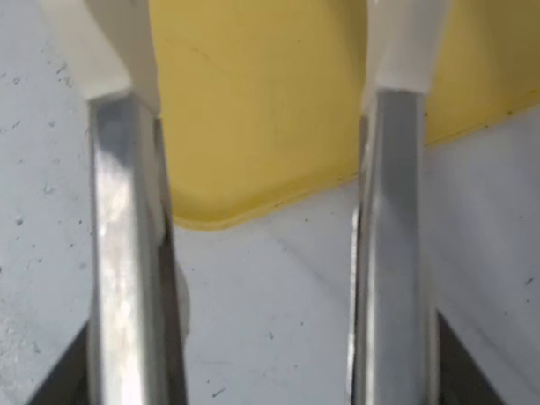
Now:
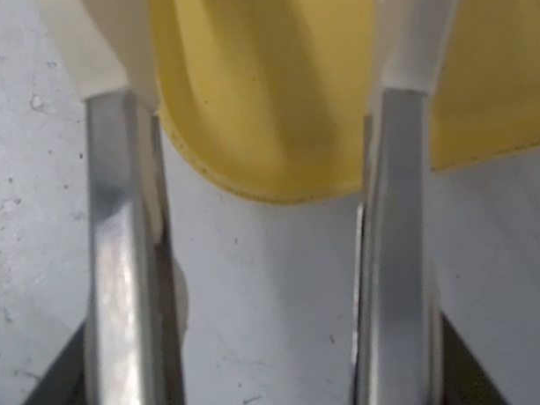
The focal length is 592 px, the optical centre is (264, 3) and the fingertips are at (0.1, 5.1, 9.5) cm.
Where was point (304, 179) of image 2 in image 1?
[227, 209]
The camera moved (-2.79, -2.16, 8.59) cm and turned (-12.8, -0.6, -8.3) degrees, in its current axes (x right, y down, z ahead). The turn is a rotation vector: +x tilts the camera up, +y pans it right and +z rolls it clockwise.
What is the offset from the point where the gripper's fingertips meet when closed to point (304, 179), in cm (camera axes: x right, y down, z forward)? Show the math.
In image 1: (227, 209)
Lens distortion: small
With the camera's turn undone = (227, 209) rotated by (12.8, 0.6, 8.3) degrees = (216, 63)
Disparity in y = 63 - 179 = -116 px
Pixels from centre = 63 - 3 = 60 px
Depth = (focal length * move down - pixels from centre * move ahead) / disparity = (592 * (-2.16) - 60 * 8.59) / (-116) = (-1278.72 - 515.4) / (-116) = -1794.12 / (-116) = 15.5 cm
Right of the camera ≈ 1.1 cm
Down from the camera ≈ 4.3 cm
Offset = (right, down, depth) - fingertips = (1.1, 4.3, 15.5) - (0.1, 5.1, 9.5) = (1.0, -0.8, 6.0) cm
Would closing now pinch that exact spot? no
